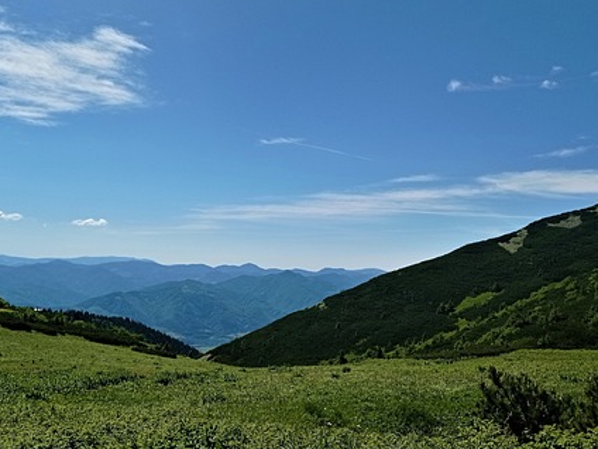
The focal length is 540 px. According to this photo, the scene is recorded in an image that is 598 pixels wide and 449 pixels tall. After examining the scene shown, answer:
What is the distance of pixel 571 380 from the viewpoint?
93.4 ft

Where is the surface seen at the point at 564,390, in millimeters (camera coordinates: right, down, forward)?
(12926, 8062, 25072)

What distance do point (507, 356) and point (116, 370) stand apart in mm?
33360

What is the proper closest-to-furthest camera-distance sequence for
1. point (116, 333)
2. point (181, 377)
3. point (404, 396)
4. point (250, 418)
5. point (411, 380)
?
point (250, 418)
point (404, 396)
point (411, 380)
point (181, 377)
point (116, 333)

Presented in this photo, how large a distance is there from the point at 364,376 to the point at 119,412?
771 inches

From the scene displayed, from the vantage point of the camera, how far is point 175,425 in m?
17.1

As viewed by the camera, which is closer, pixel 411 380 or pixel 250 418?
pixel 250 418

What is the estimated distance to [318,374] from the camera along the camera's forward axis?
135 ft

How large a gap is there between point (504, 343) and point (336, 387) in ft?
170

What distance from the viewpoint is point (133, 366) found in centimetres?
4519

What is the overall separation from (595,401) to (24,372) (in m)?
34.7

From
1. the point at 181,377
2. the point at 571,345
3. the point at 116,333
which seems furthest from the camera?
the point at 116,333

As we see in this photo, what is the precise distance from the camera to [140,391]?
32.9 m

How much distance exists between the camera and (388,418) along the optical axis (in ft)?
76.7

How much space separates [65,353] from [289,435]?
36.5 meters

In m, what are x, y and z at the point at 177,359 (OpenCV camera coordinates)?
(-13.69, 15.27, 61.41)

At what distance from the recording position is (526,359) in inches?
1690

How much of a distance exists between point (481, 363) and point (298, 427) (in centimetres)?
2689

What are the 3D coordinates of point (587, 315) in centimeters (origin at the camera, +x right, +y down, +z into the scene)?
(3986, 1258, 7127)

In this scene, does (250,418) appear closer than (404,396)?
Yes

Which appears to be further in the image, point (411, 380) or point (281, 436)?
point (411, 380)

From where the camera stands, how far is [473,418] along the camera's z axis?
757 inches

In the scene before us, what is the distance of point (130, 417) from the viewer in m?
21.3
